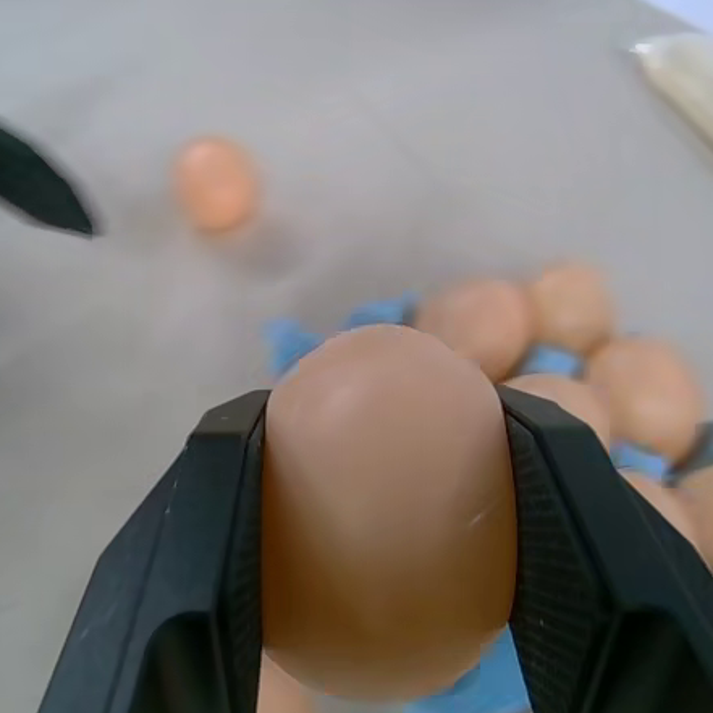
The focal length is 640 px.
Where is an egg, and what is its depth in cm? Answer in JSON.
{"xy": [388, 503], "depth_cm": 7.4}
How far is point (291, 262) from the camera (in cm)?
31.6
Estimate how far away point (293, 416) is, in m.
0.082
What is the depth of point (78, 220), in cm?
23.8
